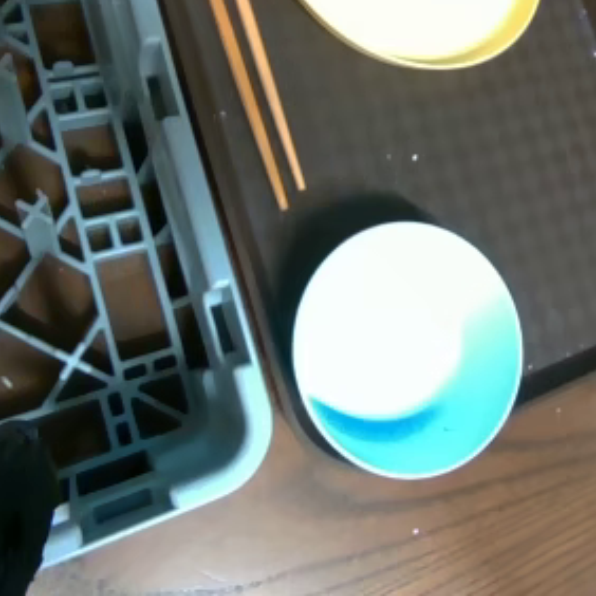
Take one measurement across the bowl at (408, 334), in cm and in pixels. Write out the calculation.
Actual size ≈ 12.0 cm
Opposite edges: (406, 222), (406, 478)
Size in the image = 478 - 222 = 256 px
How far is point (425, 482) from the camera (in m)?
0.365
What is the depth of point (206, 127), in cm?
35.4
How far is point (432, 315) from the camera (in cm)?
37.1
